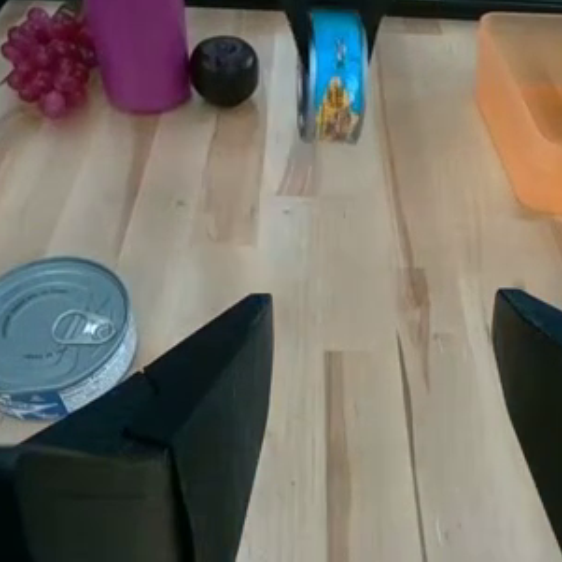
<question>Does a 2.4 in opening suffice to grasp the blue can across its width? (Y/N)</question>
<answer>Y</answer>
<question>how long the blue can is? Round it.</question>
<answer>Around 3 in long.</answer>
<question>What's the camera depth reading for the blue can? Round it.</question>
<answer>14 in.</answer>
